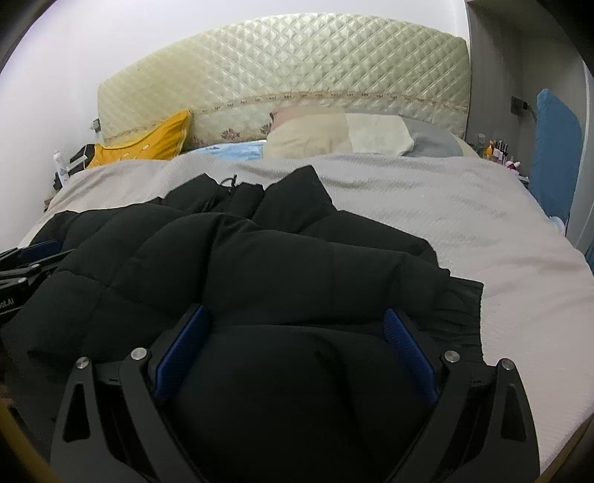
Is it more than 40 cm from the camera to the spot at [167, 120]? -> Yes
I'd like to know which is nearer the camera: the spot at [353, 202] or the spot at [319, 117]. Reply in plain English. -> Closer: the spot at [353, 202]
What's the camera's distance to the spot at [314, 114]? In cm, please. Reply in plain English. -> Estimated at 61.4 cm.
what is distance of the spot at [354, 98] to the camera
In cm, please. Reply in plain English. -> Maybe 67.8 cm.
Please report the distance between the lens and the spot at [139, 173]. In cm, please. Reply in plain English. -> It's about 52.6 cm away.
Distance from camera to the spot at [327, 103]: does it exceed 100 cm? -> No
